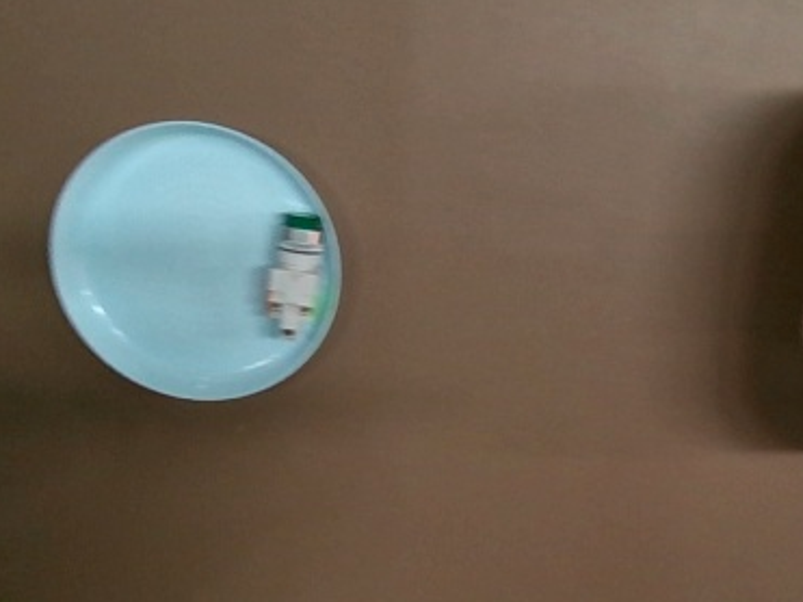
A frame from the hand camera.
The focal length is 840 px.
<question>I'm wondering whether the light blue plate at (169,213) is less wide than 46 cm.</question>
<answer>Yes</answer>
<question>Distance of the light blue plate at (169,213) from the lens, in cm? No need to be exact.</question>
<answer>55</answer>
